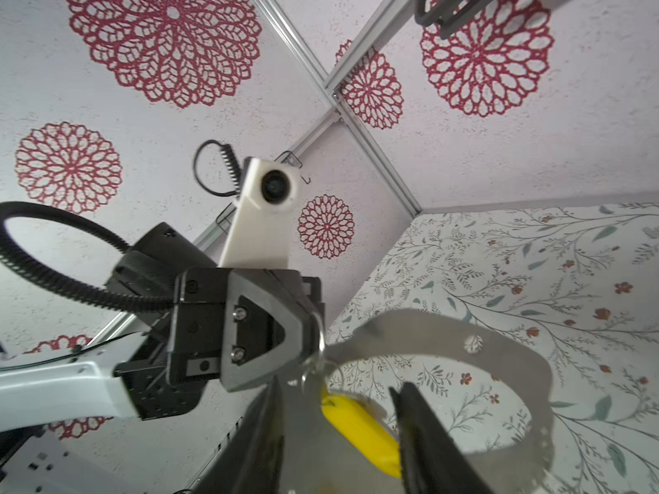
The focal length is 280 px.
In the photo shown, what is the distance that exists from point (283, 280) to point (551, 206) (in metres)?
0.530

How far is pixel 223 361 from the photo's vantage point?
169 mm

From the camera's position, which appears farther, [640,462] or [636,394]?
[636,394]

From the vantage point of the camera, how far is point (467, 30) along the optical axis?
0.415m

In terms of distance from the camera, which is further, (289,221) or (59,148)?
(59,148)

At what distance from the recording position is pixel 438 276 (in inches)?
21.96

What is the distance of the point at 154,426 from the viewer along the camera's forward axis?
2.176ft

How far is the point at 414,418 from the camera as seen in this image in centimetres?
7.6

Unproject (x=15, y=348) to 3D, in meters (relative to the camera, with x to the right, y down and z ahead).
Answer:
(-0.611, 0.186, 0.574)

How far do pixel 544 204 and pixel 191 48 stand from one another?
803 mm

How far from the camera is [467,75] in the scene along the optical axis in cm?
46.3

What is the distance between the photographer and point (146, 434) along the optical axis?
659 mm

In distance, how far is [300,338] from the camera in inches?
4.76

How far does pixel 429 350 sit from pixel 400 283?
201 millimetres

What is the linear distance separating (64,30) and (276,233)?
28.17 inches

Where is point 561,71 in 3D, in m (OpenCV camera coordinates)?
(0.325, -0.230, 0.366)

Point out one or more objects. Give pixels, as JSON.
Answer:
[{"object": "yellow key", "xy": [359, 422]}]

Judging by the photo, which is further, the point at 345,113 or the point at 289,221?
the point at 345,113
